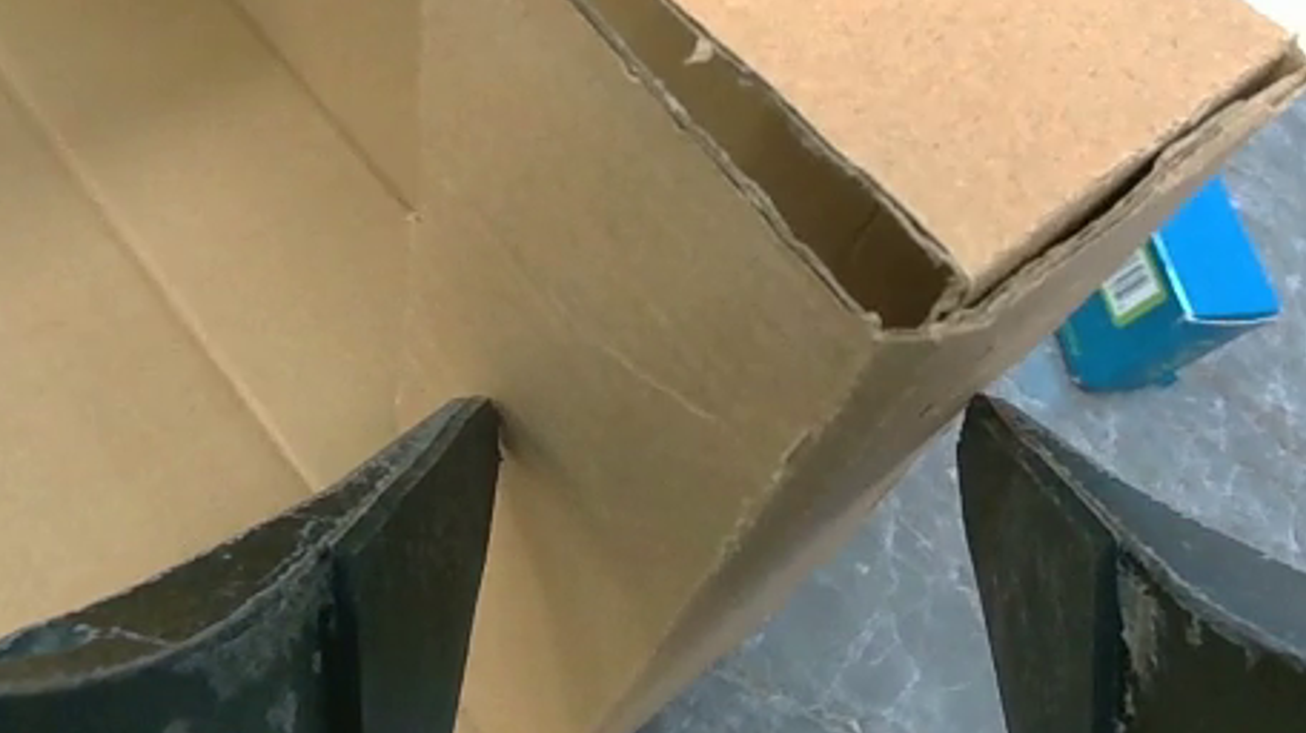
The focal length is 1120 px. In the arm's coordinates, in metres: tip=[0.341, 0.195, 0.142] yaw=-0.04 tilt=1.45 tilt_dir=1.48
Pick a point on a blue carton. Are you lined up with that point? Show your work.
Blue carton: at (1192, 287)
Spot straight below the gripper: (722, 428)
Error right in the picture ≈ 0.169 m
Error up in the picture ≈ 0.101 m
Picture right, in the arm's axes = (cos(yaw), sin(yaw)) = (cos(-0.04), sin(-0.04)) = (0.999, -0.040)
Picture up, in the arm's axes = (-sin(yaw), cos(yaw)) = (0.040, 0.999)
Move = error right · picture right + error up · picture up = 0.169 · (0.999, -0.040) + 0.101 · (0.040, 0.999) = (0.173, 0.094) m
Goal = tip + move = (0.341, 0.195) + (0.173, 0.094) = (0.514, 0.289) m
Distance to move = √(0.173² + 0.094²) = 0.197 m
Lined up (within 0.02 m)? 0.197 ≥ 0.02, so no
